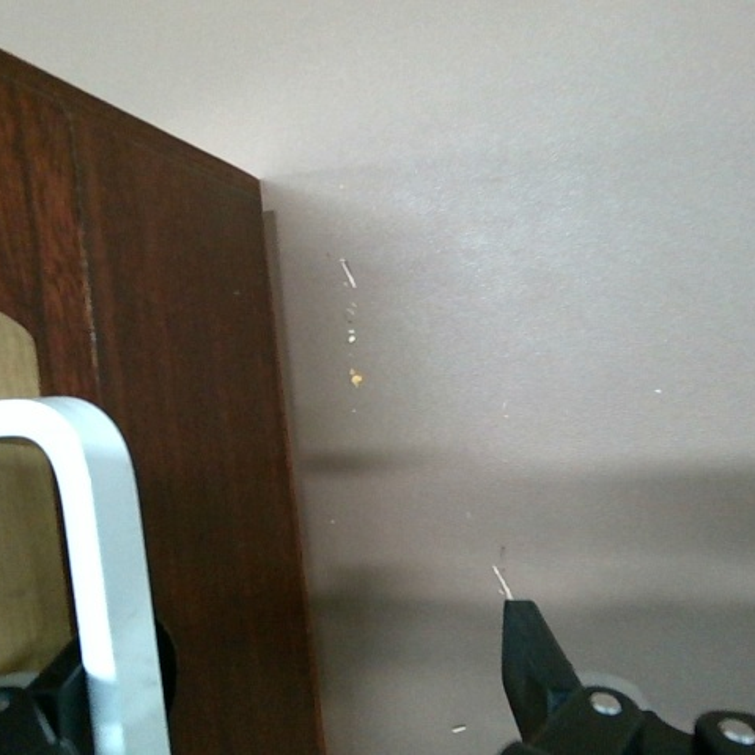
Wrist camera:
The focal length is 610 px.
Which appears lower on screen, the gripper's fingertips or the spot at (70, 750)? the spot at (70, 750)
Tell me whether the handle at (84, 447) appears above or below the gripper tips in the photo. above
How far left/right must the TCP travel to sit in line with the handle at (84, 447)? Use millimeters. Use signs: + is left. 43
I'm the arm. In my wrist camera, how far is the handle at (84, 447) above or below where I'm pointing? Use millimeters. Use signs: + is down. -54
